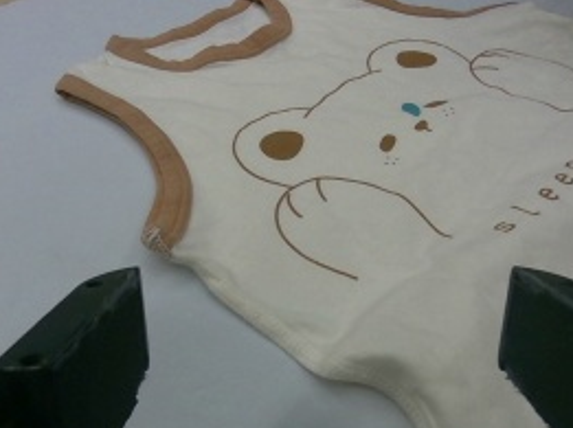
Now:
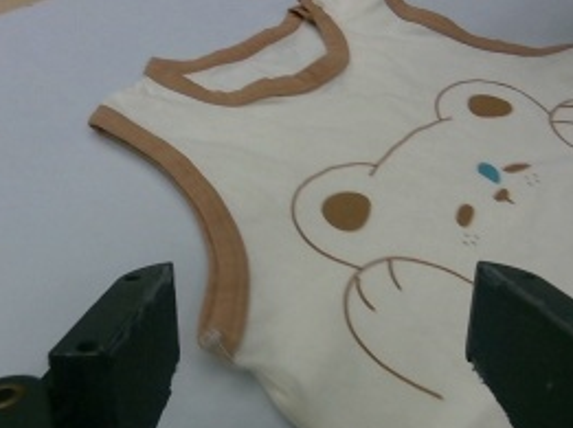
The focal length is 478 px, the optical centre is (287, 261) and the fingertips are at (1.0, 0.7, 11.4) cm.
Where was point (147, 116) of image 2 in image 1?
[107, 81]
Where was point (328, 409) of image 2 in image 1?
[255, 289]
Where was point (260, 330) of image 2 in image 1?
[199, 235]
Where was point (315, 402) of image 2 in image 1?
[244, 285]
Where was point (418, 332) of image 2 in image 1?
[339, 231]
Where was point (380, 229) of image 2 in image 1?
[311, 157]
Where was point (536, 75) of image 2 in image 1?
[459, 32]
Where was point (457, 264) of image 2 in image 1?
[378, 179]
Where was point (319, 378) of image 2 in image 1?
[249, 268]
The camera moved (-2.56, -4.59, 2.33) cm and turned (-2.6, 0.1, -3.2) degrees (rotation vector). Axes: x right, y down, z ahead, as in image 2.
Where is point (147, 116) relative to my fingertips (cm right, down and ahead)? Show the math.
Same point in image 1: (107, 81)
Lens distortion: small
Without the rotation = (107, 81) rotated by (2.6, -0.1, 3.2) degrees = (114, 46)
Parallax in y = 46 − 116 = -70 px
Pixels from centre = 46 − 261 = -215 px
Depth = (focal length × move down − pixels from centre × move ahead) / parallax = (478 × (-4.59) − (-215) × 2.33) / (-70) = (-2194.02 − (-500.95)) / (-70) = -1693.07 / (-70) = 24.2 cm
Right of the camera = (x − centre x) × depth / focal length = (147 − 287) × 24.2 / 478 = -7.1 cm
Down from the camera = (y − centre y) × depth / focal length = (116 − 261) × 24.2 / 478 = -7.3 cm
From the fingertips = (right, down, depth) − fingertips = (-7.1, -7.3, 24.2) − (1.0, 0.7, 11.4) = (-8.1, -8.0, 12.8) cm
Between the fingers? no
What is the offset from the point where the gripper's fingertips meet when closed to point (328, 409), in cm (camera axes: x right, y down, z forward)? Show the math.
Same point in image 1: (255, 289)
Lens distortion: small
Without the rotation = (255, 289) rotated by (2.6, -0.1, 3.2) degrees = (253, 265)
Parallax in y = 265 − 409 = -144 px
Pixels from centre = 265 − 261 = 4 px
Depth = (focal length × move down − pixels from centre × move ahead) / parallax = (478 × (-4.59) − 4 × 2.33) / (-144) = (-2194.02 − 9.32) / (-144) = -2203.34 / (-144) = 15.3 cm
Right of the camera = (x − centre x) × depth / focal length = (328 − 287) × 15.3 / 478 = 1.3 cm
Down from the camera = (y − centre y) × depth / focal length = (409 − 261) × 15.3 / 478 = 4.7 cm
From the fingertips = (right, down, depth) − fingertips = (1.3, 4.7, 15.3) − (1.0, 0.7, 11.4) = (0.3, 4.0, 3.9) cm
Between the fingers? no
